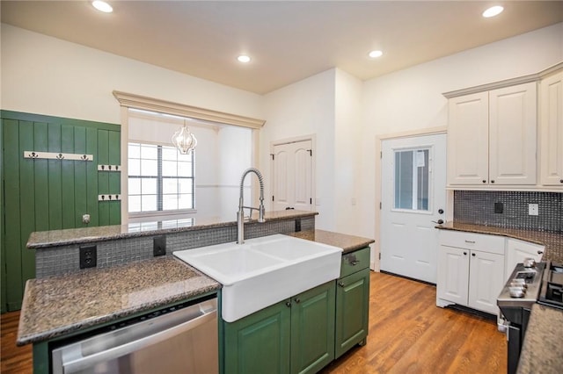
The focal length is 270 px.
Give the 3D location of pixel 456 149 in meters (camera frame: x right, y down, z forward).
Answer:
(1.98, -0.42, 3.07)

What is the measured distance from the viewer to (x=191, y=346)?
1.23 meters

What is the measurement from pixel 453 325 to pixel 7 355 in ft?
12.7

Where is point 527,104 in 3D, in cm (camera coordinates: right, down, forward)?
(236, -80, 261)

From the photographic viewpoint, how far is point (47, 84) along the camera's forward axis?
3.04m

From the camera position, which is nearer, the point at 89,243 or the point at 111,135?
the point at 89,243

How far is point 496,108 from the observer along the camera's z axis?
2795 millimetres

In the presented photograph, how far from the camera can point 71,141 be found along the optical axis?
3.14 m

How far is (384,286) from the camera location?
358cm

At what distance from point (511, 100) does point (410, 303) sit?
237 centimetres

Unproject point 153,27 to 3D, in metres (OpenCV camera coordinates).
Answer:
(-1.34, -1.68, 2.86)

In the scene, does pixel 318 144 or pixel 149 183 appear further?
pixel 149 183

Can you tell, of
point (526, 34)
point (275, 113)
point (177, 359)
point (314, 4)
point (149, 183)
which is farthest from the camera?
point (149, 183)

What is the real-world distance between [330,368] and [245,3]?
311 centimetres

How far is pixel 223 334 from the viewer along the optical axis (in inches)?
53.0

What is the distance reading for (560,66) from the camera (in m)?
2.32

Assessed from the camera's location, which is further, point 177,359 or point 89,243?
point 89,243

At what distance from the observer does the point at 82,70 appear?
3252 millimetres

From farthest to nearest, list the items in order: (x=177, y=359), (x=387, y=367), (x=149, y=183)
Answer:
(x=149, y=183) → (x=387, y=367) → (x=177, y=359)

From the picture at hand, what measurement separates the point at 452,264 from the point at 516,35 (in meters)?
2.59

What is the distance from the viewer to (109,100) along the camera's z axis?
3.42 m

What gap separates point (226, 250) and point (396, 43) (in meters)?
2.98

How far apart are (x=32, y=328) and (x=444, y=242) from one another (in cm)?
329
